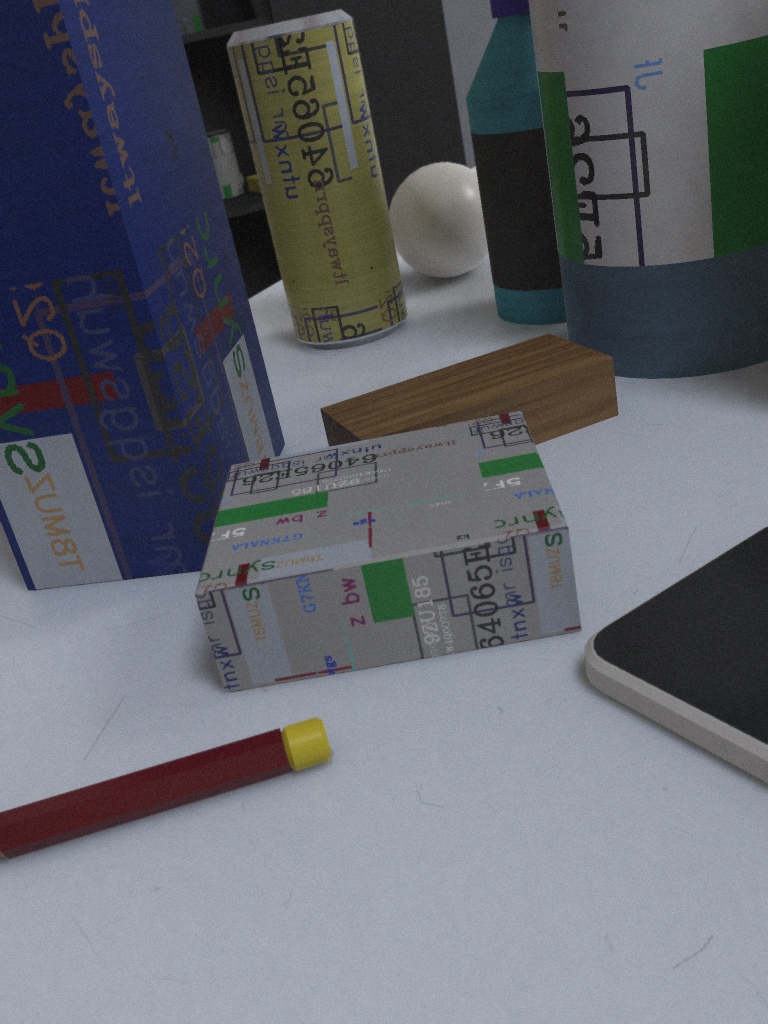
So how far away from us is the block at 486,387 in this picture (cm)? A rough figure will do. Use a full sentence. From the lens, the block at 486,387 is about 33 centimetres away.
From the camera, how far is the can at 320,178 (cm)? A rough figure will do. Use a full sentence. From the look of it, the can at 320,178 is 43 centimetres from the camera.
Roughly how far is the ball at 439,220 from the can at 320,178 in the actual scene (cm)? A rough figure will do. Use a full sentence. From the ball at 439,220 to the can at 320,178 it is 9 centimetres.
